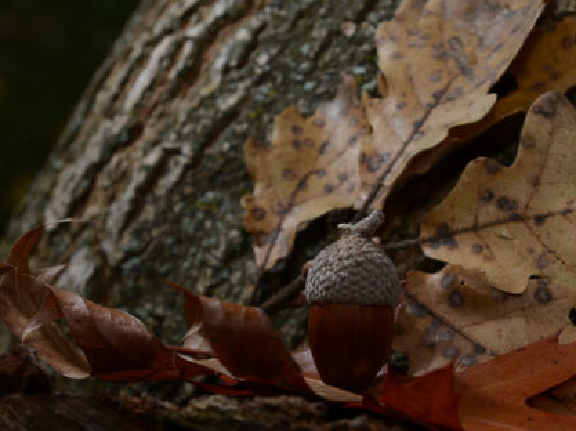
Estimate, in the real 3D scene, the distance from the acorn at (352,307) to the dried leaf at (515,323). Report lengths in centimeters. A rough figure will do. Reply in plain English.

Straight-line distance, the acorn at (352,307) to the dried leaf at (515,323): 4 cm.

Calculate the distance from the surface at (572,151) to the acorn cap at (354,270). Report lengths in centimeters. A rough figure will do. Reply in plain English.

The vector from the surface at (572,151) to the acorn cap at (354,270) has a length of 6 cm.

whether the acorn is farther from the viewer than the surface at (180,170)
Yes or no?

No.

Tell me if the dried leaf at (515,323) is nearer to the camera than 10 cm. Yes or no?

No.

What's farther from the viewpoint: the acorn cap or the surface at (572,151)? Reply in plain English.

Ranking the acorn cap and the surface at (572,151) by depth, the farther comes out as the surface at (572,151).

What's the z-distance of the surface at (416,100) from the camera, in centimeters? A rough figure will do. Reply in plain English.

The depth of the surface at (416,100) is 28 cm.

Please tell me the depth of the surface at (485,283) as seen from the camera. Report lengths in centimeters. A rough figure will do. Reply in plain English.

The distance from the camera to the surface at (485,283) comes out to 25 cm.

What is the Euclidean distance between the surface at (180,170) and the surface at (416,100), in centimeters? A rough figure will do. Reply in plain English.

Measured in 3D, the distance from the surface at (180,170) to the surface at (416,100) is 6 cm.

